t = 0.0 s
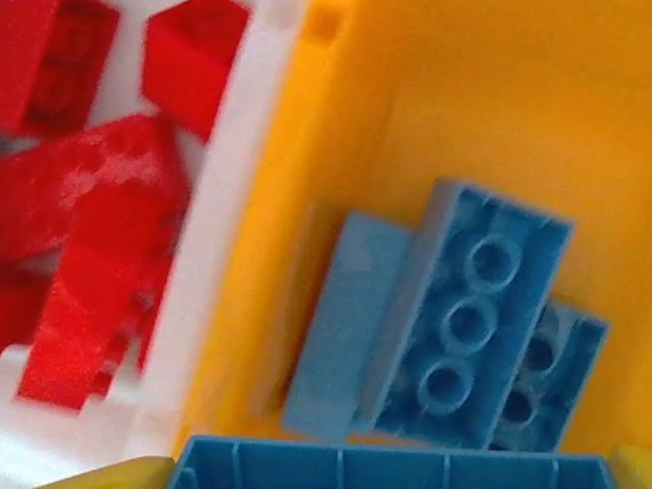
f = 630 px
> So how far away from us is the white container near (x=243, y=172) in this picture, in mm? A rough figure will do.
125 millimeters.
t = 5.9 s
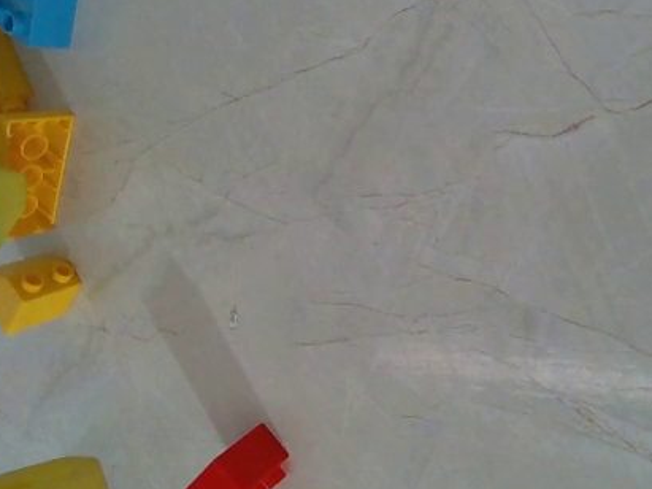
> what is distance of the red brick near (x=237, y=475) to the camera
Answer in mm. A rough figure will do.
253 millimeters.
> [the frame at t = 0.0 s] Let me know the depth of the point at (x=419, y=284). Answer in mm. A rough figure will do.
148 millimeters.
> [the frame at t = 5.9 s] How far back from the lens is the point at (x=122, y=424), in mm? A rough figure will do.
333 millimeters.
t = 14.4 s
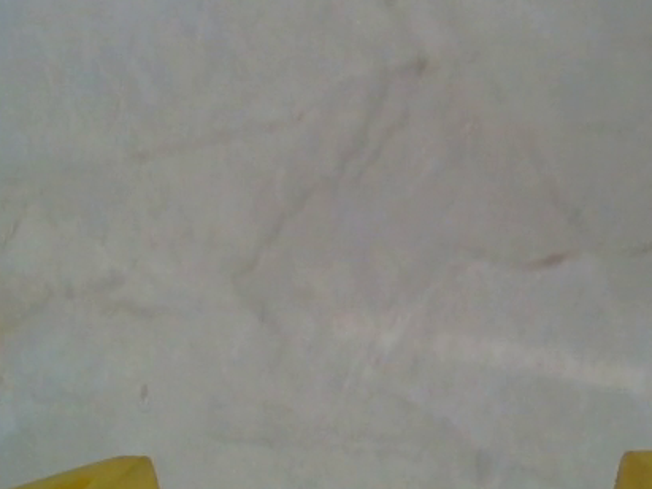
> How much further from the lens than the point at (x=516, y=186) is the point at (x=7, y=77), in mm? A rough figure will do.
78 millimeters.
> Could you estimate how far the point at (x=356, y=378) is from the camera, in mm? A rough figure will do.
180 millimeters.
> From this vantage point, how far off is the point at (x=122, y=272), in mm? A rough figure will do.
218 millimeters.
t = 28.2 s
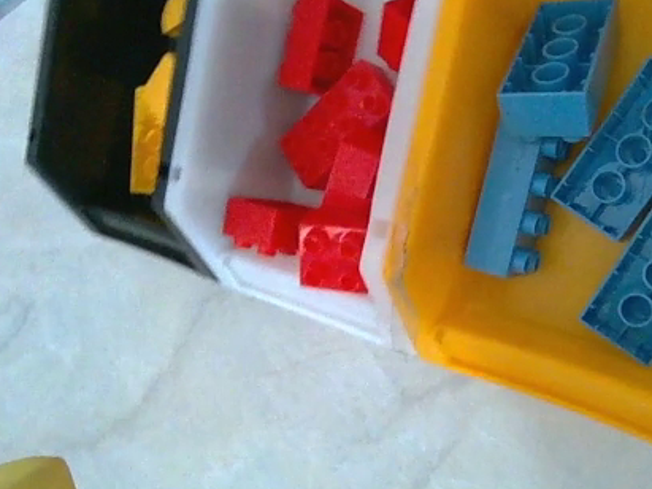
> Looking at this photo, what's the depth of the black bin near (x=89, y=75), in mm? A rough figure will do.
373 millimeters.
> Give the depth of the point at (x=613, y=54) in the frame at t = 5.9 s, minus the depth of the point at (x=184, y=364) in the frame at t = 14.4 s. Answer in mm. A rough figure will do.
-50 millimeters.
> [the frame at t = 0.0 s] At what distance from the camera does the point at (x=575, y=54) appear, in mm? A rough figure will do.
155 millimeters.
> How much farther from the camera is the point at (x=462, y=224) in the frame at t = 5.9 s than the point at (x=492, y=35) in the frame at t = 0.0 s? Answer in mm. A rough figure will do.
42 millimeters.
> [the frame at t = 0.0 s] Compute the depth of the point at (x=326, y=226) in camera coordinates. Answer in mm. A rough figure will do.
157 millimeters.
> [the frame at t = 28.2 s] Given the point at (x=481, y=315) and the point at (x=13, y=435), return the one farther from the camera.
The point at (x=13, y=435).
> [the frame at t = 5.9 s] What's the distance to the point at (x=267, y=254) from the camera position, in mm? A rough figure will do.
251 millimeters.
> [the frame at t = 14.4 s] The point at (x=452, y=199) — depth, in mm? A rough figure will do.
148 millimeters.
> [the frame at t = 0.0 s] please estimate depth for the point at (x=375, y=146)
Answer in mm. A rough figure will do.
184 millimeters.
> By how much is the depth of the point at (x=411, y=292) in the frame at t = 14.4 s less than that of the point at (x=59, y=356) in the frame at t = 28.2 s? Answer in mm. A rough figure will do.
323 millimeters.
